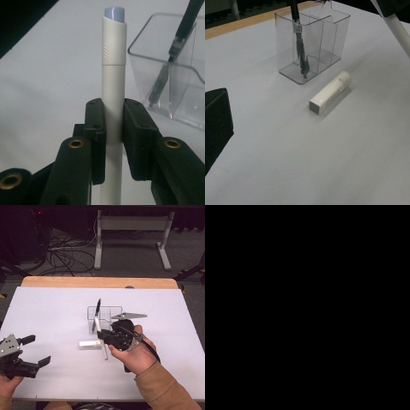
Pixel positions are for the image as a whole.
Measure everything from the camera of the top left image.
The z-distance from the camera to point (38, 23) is 0.461 m.
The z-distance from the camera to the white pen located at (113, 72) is 0.084 m.
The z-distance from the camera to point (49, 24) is 0.445 m.
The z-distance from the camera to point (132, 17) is 0.372 m.
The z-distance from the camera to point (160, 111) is 0.239 m.
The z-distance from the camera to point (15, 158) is 0.269 m.
